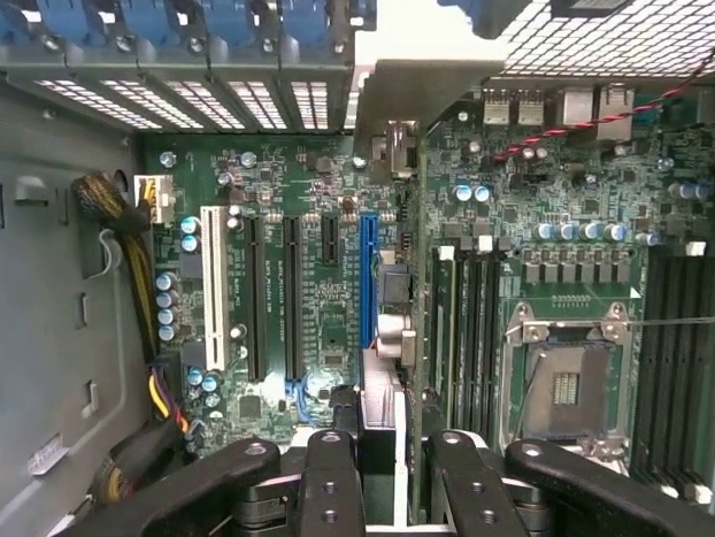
[request] Depth-wise, the surface at (171, 47) or the surface at (630, 207): which comes first?
[reply] the surface at (171, 47)
[request] The surface at (112, 440) from the surface at (171, 47), distance? (in centimeters)
[reply] 17.7 cm
[request] Which is closest to the camera between the surface at (112, 440) and the surface at (571, 151)?
[reply] the surface at (112, 440)
[request] Quick one: depth of the green motherboard at pixel (312, 300)? (in centimeters)
[reply] 25.0 cm
[request] Tell me if the surface at (382, 466) is nearer to the camera than 20 cm. Answer yes or no.
[reply] yes
